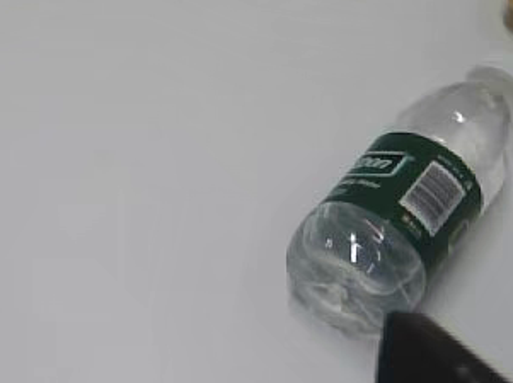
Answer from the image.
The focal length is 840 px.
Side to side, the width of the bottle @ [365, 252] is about 5.4 cm.
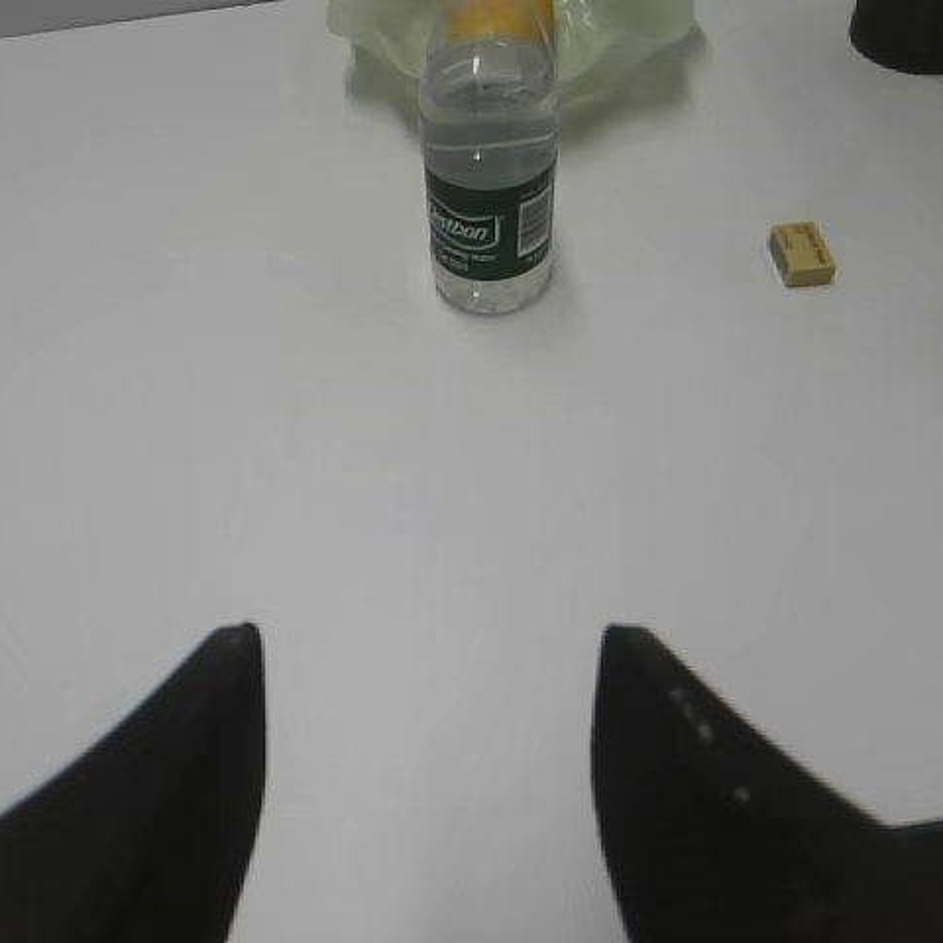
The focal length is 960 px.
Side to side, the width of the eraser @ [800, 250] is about 2.5 cm.
